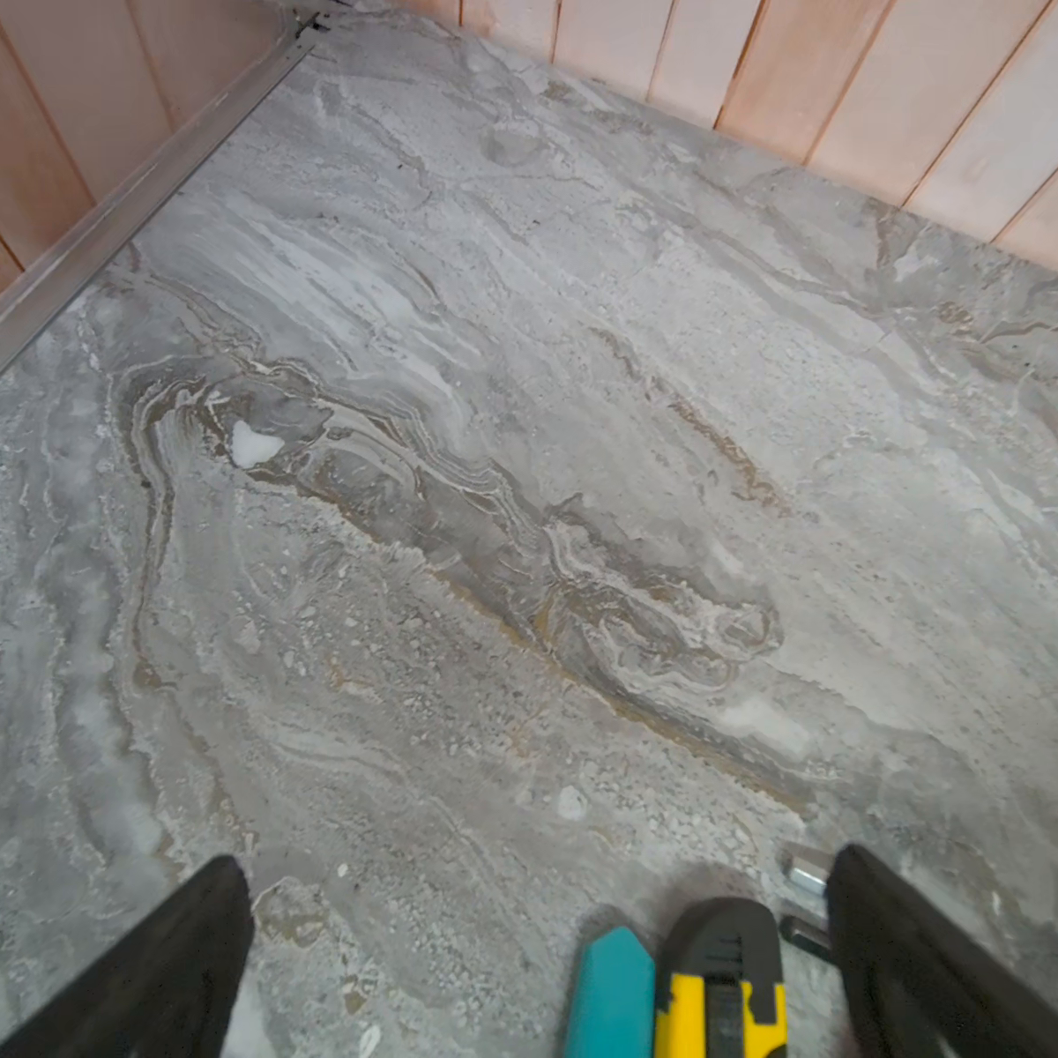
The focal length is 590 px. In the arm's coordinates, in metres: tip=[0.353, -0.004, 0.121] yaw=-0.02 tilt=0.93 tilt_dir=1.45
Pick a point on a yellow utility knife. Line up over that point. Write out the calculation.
Yellow utility knife: pixel (720, 1001)
Where the gripper would land: (482, 873)
Error right in the image ≈ 0.071 m
Error up in the image ≈ -0.033 m
Image right, in the arm's axes = (cos(yaw), sin(yaw)) = (cos(-0.02), sin(-0.02)) = (1.000, -0.020)
Image up, in the arm's axes = (-sin(yaw), cos(yaw)) = (0.020, 1.000)
Move = error right × image right + error up × image up = 0.071 × (1.000, -0.020) + (-0.033) × (0.020, 1.000) = (0.070, -0.034) m
New position = tip + move = (0.353, -0.004) + (0.070, -0.034) = (0.423, -0.038) m
Distance to move = √(0.070² + (-0.034)²) = 0.078 m
Lined up to begin with (within 0.02 m)? 0.078 ≥ 0.02, so no
